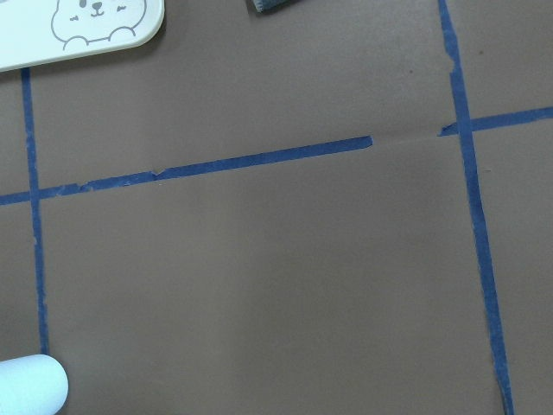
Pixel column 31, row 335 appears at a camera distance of 0.381 metres.
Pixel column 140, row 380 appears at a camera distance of 0.357 metres.
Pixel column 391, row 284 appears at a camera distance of 0.323 metres.
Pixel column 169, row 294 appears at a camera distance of 0.357 metres.
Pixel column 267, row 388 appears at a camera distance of 0.336 metres.
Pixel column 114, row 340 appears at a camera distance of 0.364 metres.
